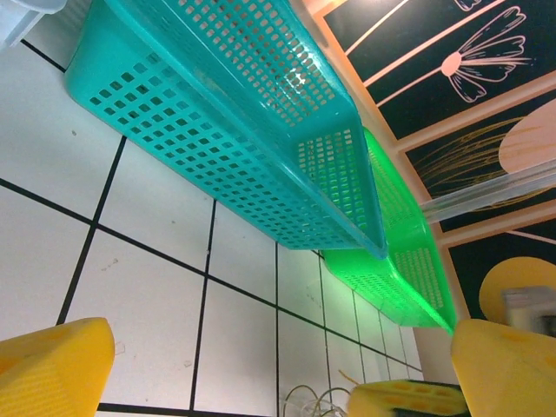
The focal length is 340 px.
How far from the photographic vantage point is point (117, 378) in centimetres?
19.8

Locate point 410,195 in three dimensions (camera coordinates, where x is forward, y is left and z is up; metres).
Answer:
(0.681, -0.266, 0.029)

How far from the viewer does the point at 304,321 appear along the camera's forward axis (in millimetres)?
384

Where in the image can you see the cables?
(320, 398)

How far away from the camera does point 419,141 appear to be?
707 mm

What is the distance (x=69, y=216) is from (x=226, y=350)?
154 mm

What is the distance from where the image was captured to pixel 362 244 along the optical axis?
0.320 m

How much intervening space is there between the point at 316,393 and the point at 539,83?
638mm

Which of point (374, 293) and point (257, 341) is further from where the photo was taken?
point (374, 293)

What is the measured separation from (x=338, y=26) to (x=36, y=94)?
437 mm

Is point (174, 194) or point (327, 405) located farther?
point (327, 405)

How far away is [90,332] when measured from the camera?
0.084 metres

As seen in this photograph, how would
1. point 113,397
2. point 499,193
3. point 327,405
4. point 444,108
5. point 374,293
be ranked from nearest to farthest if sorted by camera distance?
point 113,397
point 327,405
point 374,293
point 444,108
point 499,193

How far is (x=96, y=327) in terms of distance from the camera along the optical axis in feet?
0.285

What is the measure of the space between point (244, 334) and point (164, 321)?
0.085m

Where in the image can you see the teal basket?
(217,130)

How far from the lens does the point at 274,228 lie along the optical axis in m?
0.352

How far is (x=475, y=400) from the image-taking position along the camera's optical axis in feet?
0.279

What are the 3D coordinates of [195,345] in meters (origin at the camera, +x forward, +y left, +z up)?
(0.251, 0.060, -0.099)
